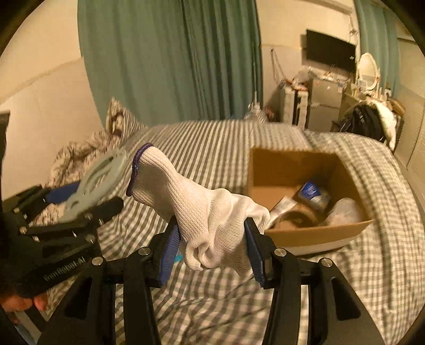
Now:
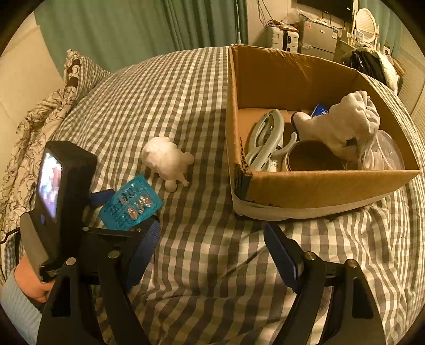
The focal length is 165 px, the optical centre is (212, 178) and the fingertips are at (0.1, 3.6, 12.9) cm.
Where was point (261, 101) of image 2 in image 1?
[268, 182]
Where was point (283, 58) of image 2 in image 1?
[282, 155]
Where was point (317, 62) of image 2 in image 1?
[307, 154]
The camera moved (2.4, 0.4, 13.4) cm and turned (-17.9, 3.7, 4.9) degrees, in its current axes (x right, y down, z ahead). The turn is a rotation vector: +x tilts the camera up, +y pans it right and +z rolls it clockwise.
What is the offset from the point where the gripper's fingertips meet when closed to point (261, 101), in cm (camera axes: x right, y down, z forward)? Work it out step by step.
Same point in image 1: (268, 182)
Lens distortion: too large to triangulate
Estimated depth ≈ 22.9 cm
Right of the camera ≈ 7.8 cm
Down from the camera ≈ -12.0 cm
From the fingertips = (right, down, depth) − fingertips = (7.8, -12.0, 22.9) − (0.1, 3.6, 12.9) = (7.7, -15.6, 10.0) cm
If I closed now, would that point be between the fingertips? no
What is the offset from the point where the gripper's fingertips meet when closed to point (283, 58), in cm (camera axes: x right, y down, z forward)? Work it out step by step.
Same point in image 1: (282, 155)
Lens distortion: too large to triangulate
Estimated depth ≈ 16.1 cm
Right of the camera ≈ 9.5 cm
Down from the camera ≈ -16.1 cm
From the fingertips = (right, down, depth) − fingertips = (9.5, -16.1, 16.1) − (0.1, 3.6, 12.9) = (9.4, -19.7, 3.2) cm
If I closed now, would that point be between the fingertips? no
